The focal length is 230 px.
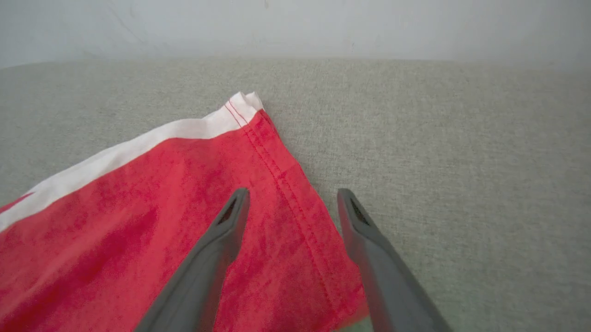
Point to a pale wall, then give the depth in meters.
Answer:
[296, 27], 0.321 meters

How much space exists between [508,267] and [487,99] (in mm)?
133

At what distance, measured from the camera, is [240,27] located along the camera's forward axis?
338 mm

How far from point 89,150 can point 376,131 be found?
0.244m

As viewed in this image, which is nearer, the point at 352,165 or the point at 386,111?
the point at 352,165

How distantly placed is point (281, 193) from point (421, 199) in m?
0.088

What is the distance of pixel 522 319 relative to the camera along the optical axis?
106 mm

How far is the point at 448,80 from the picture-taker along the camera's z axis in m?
0.196

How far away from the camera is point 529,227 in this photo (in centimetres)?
12.7

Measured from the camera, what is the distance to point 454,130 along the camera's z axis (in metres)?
0.169

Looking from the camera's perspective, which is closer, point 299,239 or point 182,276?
point 182,276

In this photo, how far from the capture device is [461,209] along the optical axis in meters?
0.137

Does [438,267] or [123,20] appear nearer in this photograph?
[438,267]

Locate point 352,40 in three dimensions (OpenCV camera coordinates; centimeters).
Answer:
(8.4, -17.8, 32.3)

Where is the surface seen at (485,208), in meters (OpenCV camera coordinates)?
(0.117, 0.026, 0.136)

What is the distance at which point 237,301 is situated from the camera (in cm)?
10.8

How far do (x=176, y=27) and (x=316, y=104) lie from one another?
31.0 centimetres

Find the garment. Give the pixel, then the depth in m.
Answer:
[138,216], 0.141 m

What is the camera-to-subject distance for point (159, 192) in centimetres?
15.1
